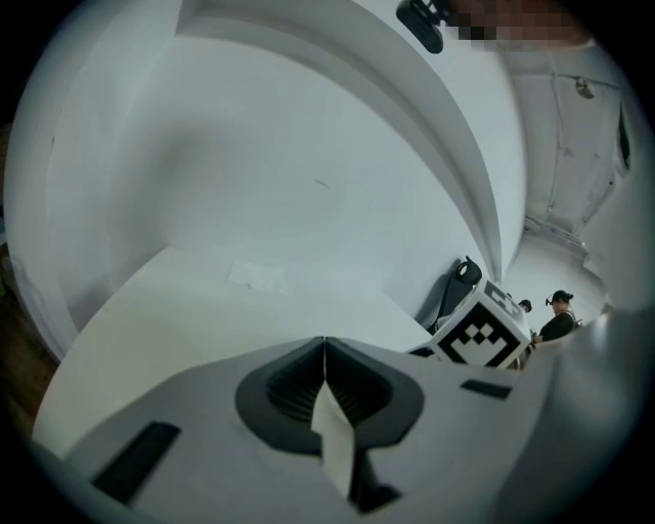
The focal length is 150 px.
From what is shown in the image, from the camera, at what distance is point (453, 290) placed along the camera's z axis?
33.73 inches

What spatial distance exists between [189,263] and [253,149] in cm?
30.3

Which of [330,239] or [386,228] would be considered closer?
[330,239]

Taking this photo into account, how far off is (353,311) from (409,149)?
1.918ft

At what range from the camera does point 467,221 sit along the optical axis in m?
0.799

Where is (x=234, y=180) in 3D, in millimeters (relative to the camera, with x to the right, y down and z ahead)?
(-215, -189, 304)

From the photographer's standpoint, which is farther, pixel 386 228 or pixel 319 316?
pixel 386 228

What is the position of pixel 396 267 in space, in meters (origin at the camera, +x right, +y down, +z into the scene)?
(0.309, 0.027, 0.656)

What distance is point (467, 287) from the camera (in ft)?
2.932

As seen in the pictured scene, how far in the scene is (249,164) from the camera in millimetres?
302

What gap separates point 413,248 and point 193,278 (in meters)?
0.785

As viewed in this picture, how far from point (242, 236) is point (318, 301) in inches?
10.26

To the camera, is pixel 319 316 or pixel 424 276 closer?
pixel 319 316

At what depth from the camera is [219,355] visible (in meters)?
0.160

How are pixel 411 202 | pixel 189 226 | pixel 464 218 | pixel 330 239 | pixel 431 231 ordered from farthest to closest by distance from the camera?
pixel 464 218, pixel 431 231, pixel 411 202, pixel 330 239, pixel 189 226

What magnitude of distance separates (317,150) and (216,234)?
1.095 feet

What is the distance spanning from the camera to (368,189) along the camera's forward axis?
0.448 meters

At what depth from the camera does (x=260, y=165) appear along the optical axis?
0.312 meters

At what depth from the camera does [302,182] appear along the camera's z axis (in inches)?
14.51

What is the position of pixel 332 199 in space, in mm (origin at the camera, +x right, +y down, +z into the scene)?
(13, -177, 417)

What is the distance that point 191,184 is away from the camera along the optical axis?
10.42 inches

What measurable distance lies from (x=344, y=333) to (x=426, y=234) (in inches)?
24.33

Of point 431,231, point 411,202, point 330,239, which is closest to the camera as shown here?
point 330,239
